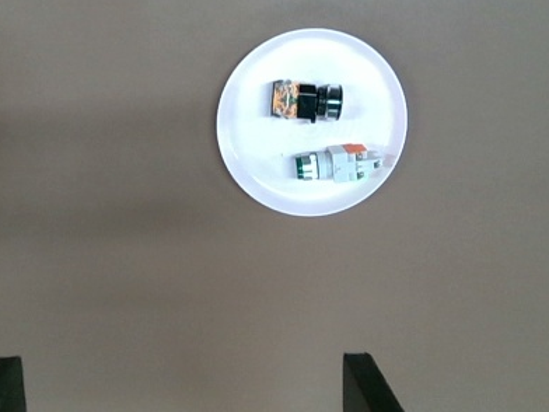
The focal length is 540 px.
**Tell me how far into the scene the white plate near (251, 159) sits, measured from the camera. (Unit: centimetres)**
55.5 centimetres or so.

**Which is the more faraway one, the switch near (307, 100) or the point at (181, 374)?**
The point at (181, 374) lies farther out.

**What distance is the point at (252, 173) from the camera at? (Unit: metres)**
Roughly 0.559 metres from the viewpoint.

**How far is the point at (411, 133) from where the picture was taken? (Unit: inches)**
Close to 22.1 inches.

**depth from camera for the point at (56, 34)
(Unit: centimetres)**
Depth: 50.6 centimetres.

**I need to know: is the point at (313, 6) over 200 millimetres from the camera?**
yes

